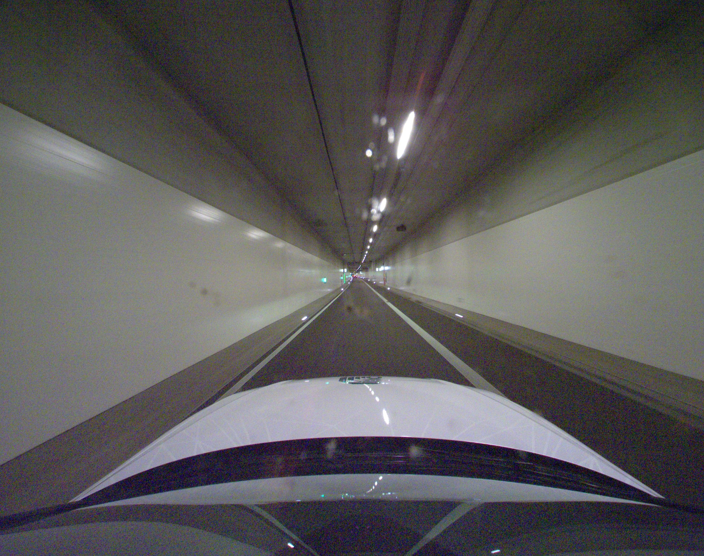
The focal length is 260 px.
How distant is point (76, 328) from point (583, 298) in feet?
26.2

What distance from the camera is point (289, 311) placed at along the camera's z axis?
11.0m

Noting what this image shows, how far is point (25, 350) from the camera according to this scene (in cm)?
234

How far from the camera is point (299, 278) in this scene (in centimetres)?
1315

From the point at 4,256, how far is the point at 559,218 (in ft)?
27.5

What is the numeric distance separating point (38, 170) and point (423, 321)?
8.43 meters

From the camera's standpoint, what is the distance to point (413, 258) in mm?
21682

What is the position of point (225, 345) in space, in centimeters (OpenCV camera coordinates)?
(-287, 149, 575)

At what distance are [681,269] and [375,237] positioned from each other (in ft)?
65.5

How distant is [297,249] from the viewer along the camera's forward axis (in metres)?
12.9

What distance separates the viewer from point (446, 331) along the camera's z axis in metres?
7.05

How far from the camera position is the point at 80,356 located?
2.77 meters

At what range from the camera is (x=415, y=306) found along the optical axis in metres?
12.8

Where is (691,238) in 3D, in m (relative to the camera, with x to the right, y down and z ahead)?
(4.54, -0.51, 3.57)

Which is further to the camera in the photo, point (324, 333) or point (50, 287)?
point (324, 333)

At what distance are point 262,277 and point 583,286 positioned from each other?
8023mm

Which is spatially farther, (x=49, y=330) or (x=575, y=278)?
(x=575, y=278)

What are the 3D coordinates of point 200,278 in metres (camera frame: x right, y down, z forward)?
(-2.95, 0.04, 4.96)

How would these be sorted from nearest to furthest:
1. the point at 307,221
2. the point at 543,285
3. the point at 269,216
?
the point at 543,285
the point at 269,216
the point at 307,221

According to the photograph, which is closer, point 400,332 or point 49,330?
point 49,330

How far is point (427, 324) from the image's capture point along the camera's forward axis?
8.14 meters

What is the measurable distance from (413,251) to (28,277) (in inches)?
817

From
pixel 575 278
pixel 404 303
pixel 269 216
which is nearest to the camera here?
pixel 575 278
